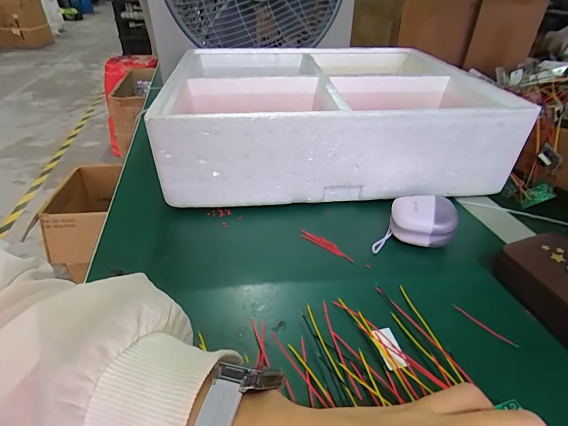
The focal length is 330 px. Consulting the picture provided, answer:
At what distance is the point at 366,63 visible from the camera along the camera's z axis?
58.5 centimetres

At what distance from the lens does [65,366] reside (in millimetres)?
149

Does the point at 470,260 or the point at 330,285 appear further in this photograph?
the point at 470,260

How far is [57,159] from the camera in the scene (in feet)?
6.29

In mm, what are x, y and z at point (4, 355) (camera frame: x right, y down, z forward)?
(-140, 71, 165)

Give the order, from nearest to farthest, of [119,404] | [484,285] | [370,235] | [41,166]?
[119,404]
[484,285]
[370,235]
[41,166]

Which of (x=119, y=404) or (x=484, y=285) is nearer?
(x=119, y=404)

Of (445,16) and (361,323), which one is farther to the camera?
(445,16)

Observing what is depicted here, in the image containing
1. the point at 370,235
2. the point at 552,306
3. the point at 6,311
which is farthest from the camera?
the point at 370,235

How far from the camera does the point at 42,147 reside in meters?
2.02

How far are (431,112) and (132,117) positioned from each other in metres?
1.17

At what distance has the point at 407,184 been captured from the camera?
36.3cm

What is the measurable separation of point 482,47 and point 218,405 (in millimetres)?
871

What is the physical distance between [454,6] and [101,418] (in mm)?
865

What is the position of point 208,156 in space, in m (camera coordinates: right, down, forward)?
(-0.073, -0.055, 0.321)

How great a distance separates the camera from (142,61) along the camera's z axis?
184.7 cm

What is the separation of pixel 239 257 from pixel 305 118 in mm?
176

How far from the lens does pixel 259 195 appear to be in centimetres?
35.0

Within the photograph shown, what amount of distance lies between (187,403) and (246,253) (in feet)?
0.81

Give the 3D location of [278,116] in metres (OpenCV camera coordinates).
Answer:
(-0.006, -0.090, 0.305)

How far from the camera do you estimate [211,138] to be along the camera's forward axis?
310mm

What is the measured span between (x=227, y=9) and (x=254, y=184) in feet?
1.28

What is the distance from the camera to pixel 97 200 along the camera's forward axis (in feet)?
4.14
